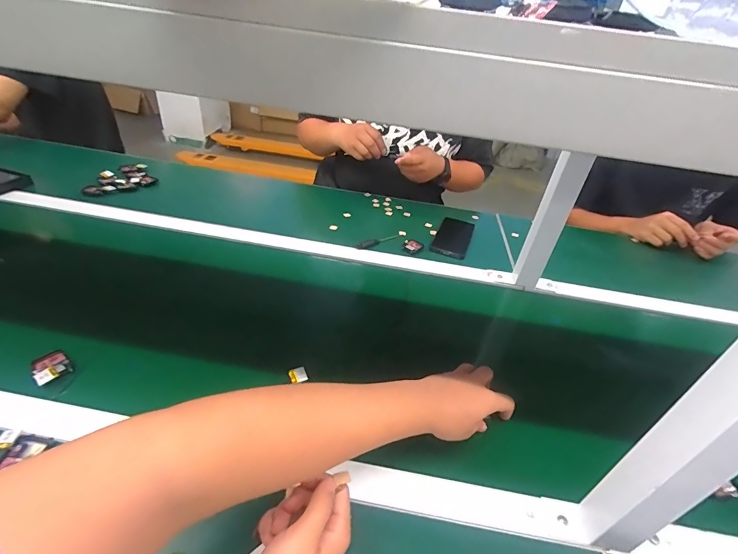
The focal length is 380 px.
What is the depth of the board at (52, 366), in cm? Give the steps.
Edge pixels: (32, 378), (70, 359)
True size ≈ 5.4 cm
Apparent size = sqrt((70 - 32)^2 + (378 - 359)^2) = 42 px
Depth = focal length * true size / apparent size = 380 * 5.4 / 42 = 48.9 cm
